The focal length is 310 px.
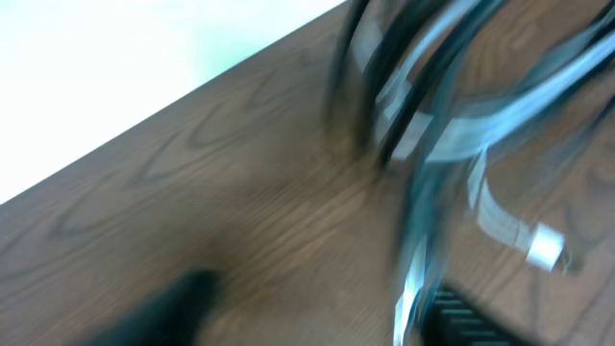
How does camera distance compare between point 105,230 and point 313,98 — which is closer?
point 105,230

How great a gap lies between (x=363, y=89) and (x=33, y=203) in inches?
19.83

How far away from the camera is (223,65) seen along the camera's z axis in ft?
1.799

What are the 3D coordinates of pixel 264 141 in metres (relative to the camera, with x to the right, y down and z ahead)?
(-0.066, -0.046, 0.460)

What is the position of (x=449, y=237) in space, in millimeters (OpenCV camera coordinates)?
(162, 75, 362)

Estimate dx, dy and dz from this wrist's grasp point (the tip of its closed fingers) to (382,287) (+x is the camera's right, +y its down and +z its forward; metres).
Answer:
(0.079, 0.089, 0.238)

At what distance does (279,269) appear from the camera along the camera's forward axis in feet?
1.149

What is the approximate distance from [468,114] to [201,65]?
0.431 metres

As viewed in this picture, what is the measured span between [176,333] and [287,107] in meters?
0.446

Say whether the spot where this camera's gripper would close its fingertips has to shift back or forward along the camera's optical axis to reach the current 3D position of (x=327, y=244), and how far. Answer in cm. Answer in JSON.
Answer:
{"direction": "forward", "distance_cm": 27.0}

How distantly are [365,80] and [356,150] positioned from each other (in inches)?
6.05

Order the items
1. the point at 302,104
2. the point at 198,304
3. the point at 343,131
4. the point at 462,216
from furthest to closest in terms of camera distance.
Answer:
the point at 302,104 > the point at 343,131 > the point at 462,216 > the point at 198,304

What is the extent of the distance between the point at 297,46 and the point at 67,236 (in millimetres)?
471

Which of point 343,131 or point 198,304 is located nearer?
point 198,304

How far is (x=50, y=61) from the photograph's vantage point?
0.368 metres

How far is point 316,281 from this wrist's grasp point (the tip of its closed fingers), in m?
0.260

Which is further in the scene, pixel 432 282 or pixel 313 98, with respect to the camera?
pixel 313 98

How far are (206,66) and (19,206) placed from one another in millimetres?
329

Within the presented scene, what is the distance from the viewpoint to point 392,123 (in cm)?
46.7

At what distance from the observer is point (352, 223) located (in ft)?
1.241

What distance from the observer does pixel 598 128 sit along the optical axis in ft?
1.458

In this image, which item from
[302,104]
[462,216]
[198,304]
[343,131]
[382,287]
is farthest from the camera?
[302,104]

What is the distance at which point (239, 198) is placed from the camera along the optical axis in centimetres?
40.6

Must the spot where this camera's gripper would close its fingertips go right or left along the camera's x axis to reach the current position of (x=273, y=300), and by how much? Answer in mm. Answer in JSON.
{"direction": "left", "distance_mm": 38}

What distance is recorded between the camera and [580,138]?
0.436 meters

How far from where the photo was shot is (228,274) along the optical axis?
349mm

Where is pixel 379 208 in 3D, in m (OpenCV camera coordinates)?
(0.086, 0.043, 0.389)
